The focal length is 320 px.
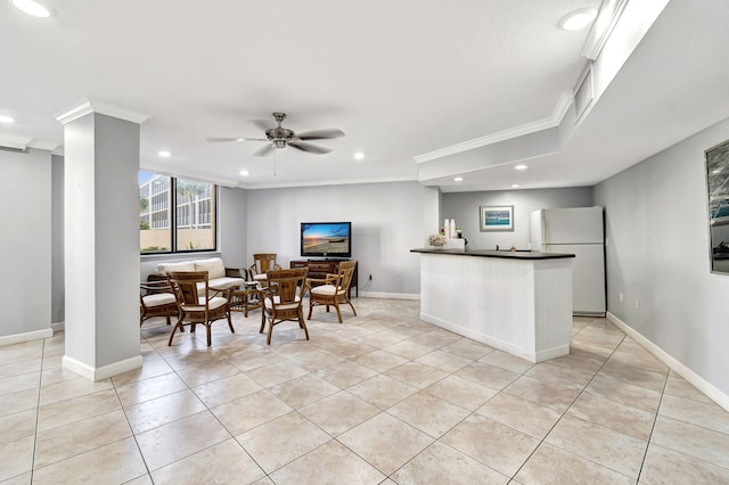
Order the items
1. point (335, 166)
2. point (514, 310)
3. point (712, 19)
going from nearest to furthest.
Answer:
point (712, 19) < point (514, 310) < point (335, 166)

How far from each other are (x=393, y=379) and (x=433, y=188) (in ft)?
13.9

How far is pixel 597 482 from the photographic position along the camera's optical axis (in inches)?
66.4

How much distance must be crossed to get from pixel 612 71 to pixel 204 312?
450 centimetres

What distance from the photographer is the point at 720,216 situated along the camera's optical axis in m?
2.53

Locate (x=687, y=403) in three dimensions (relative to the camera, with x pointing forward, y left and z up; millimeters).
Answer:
(2494, -2527, -1261)

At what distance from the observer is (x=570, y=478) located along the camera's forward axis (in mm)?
1711

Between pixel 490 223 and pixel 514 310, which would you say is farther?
pixel 490 223

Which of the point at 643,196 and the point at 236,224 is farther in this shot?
the point at 236,224

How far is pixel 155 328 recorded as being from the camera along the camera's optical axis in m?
4.83

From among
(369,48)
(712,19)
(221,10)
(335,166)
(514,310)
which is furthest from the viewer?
(335,166)

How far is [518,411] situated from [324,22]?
9.82 ft

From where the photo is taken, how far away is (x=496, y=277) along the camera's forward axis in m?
3.81

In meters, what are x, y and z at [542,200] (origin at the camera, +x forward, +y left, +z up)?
(6.36, -3.55, 0.83)

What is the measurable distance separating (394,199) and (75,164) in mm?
5137

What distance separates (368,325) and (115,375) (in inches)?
119

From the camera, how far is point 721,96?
213cm

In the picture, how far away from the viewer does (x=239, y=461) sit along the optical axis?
1.87 metres

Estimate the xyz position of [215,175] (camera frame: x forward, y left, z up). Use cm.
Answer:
(664, 310, 139)

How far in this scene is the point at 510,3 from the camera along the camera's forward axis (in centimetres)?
179

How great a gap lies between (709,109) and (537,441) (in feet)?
8.81

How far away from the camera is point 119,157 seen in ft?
10.4

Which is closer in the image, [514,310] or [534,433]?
[534,433]
